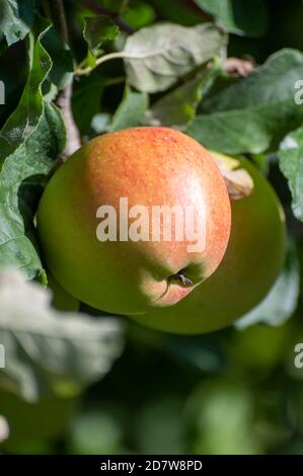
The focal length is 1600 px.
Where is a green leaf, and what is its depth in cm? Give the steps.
Location: (168, 54)
Endpoints: (126, 69), (223, 34)
Size in pixels = √((223 − 126)² + (69 − 34)²) = 103 px
Actual size ≈ 4.4 cm
Distance from the camera = focal length × actual size / size in pixels = 1600 × 4.4 / 103 = 68.3 cm
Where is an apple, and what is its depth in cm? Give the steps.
Location: (129, 224)
Endpoints: (52, 272), (216, 167)
Size in pixels = √((216 − 52)² + (272 − 167)²) = 195 px
Actual size ≈ 7.2 cm
Distance from the camera = focal length × actual size / size in pixels = 1600 × 7.2 / 195 = 59.1 cm
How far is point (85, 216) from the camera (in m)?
0.583
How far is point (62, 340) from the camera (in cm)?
55.1
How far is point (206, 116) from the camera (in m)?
0.695
